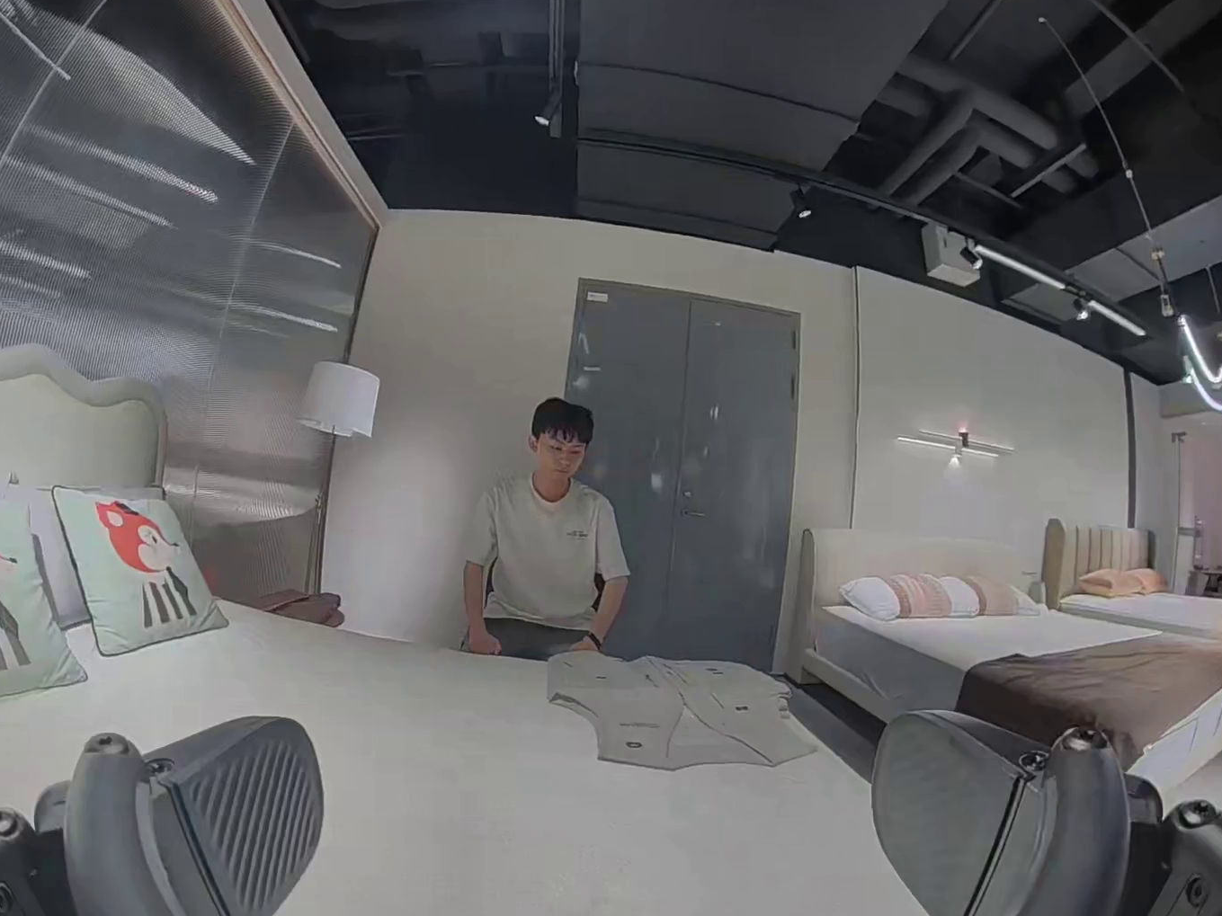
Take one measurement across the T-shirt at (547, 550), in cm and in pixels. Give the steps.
Real size ≈ 40.6 cm
Edges: (539, 622), (554, 502)
Apparent size = √((554 − 539)² + (622 − 502)²) = 121 px
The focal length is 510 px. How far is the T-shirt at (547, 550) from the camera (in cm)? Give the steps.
Depth = focal length × real size / apparent size = 510 × 40.6 / 121 = 171.1 cm
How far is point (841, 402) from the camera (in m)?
3.053
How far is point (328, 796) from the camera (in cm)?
52.4
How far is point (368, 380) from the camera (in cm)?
217.0
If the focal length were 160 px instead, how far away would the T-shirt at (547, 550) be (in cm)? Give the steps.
Depth = focal length × real size / apparent size = 160 × 40.6 / 121 = 53.7 cm
